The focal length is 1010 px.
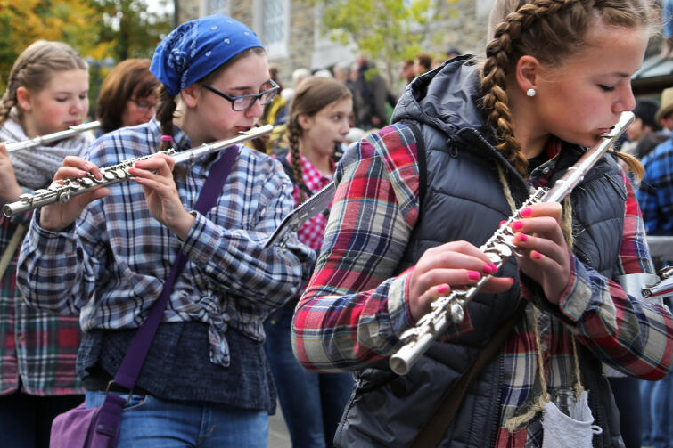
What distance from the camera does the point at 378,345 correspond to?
1792 mm

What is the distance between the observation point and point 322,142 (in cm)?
522

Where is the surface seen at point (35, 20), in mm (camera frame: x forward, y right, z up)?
(23487, -7101, 4791)

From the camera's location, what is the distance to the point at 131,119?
3887 mm

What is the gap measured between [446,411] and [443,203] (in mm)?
383

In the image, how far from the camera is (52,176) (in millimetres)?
3461

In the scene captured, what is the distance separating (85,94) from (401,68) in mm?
11447

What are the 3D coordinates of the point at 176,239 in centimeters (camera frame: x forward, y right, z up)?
(274, -44, -4)

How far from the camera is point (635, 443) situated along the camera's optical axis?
13.1ft

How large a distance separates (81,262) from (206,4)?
79.1ft

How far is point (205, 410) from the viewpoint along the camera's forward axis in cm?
266

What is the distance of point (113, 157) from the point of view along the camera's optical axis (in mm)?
2868

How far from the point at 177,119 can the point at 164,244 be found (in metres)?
0.43

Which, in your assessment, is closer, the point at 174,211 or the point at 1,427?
the point at 174,211

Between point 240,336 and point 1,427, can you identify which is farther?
point 1,427

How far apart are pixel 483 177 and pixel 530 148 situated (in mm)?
200

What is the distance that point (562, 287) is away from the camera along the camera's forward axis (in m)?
1.84

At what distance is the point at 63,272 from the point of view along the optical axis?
2.70 m

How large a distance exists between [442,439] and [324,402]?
242cm

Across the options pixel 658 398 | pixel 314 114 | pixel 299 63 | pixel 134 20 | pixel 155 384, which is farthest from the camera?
pixel 134 20

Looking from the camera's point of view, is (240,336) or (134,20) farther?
(134,20)

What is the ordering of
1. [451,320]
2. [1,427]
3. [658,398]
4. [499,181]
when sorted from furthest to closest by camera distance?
1. [658,398]
2. [1,427]
3. [499,181]
4. [451,320]

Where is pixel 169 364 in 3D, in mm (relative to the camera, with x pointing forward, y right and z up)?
(2609, -432, -365)
